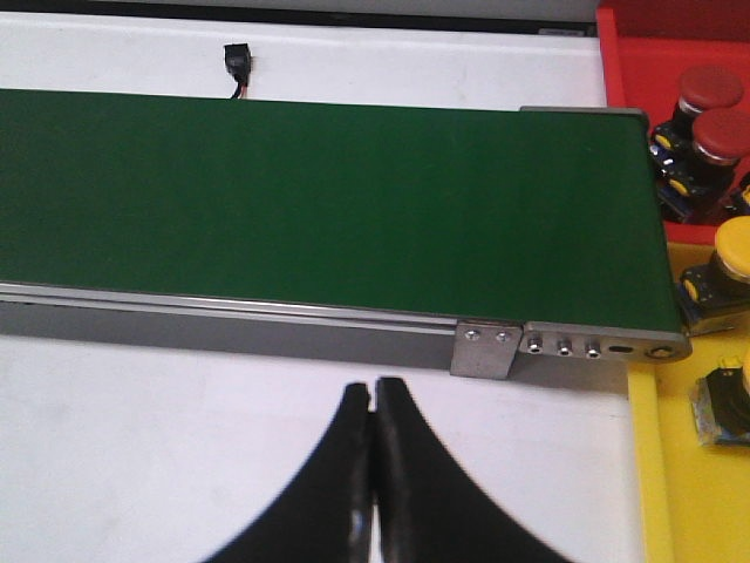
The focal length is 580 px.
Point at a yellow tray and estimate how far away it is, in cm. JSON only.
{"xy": [694, 483], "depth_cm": 30.9}
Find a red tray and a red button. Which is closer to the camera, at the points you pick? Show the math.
Red tray: pixel (652, 40), depth: about 49.1 cm
Red button: pixel (709, 87), depth: about 35.6 cm
Depths: 35.6 < 49.1
Closer to the camera: red button
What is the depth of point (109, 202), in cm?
34.3
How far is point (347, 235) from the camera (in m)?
0.323
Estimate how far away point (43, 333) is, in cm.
37.2
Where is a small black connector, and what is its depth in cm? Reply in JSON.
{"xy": [238, 61], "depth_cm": 48.7}
